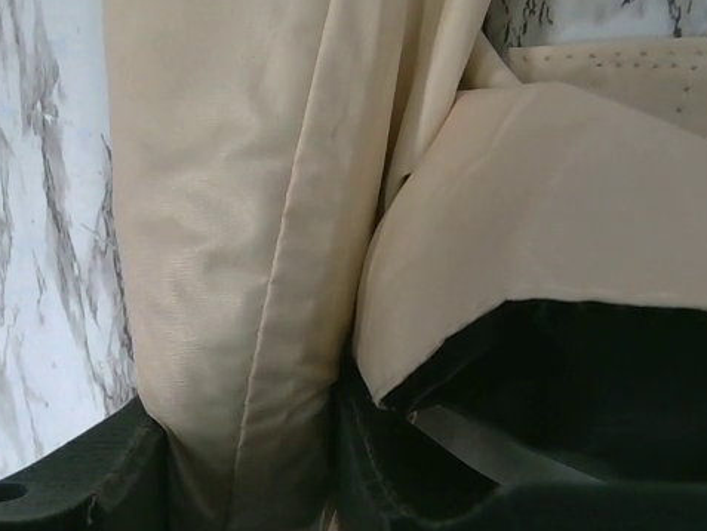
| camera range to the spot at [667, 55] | 10.0cm |
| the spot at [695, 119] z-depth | 9.9cm |
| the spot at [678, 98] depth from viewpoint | 10.0cm |
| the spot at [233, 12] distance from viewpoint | 9.4cm |
